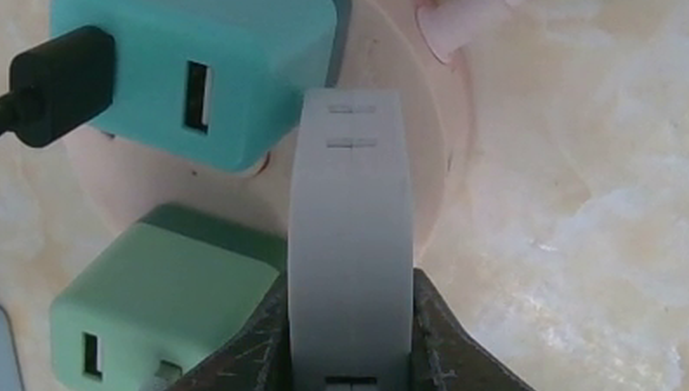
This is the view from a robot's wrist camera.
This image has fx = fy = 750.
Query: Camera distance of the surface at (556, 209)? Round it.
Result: Around 8 inches.
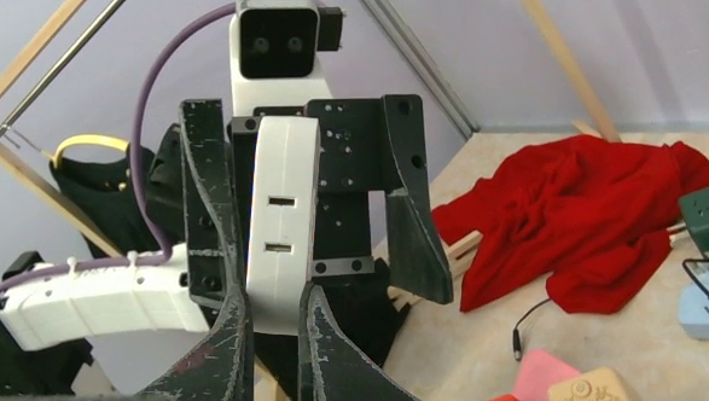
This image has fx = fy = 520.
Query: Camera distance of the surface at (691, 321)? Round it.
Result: Around 19 inches.
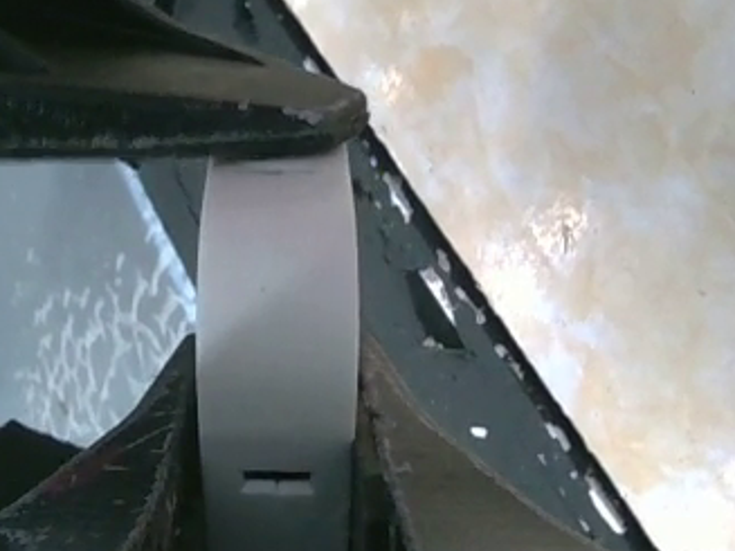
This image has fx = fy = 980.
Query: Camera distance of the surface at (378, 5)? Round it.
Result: Around 10 inches.
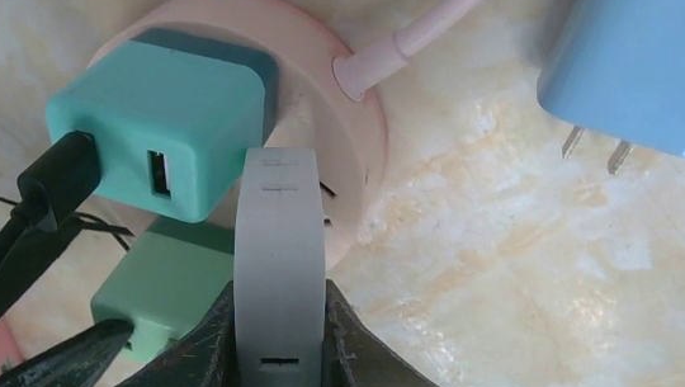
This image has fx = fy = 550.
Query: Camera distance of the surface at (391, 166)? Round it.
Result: Around 8 inches.
